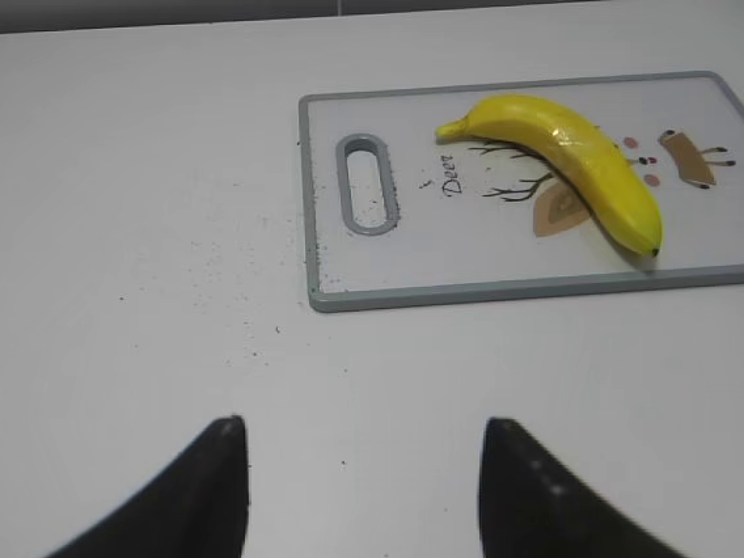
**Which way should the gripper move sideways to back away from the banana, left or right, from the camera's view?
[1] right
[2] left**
[2]

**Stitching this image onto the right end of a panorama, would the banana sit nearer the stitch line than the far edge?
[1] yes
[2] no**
[2]

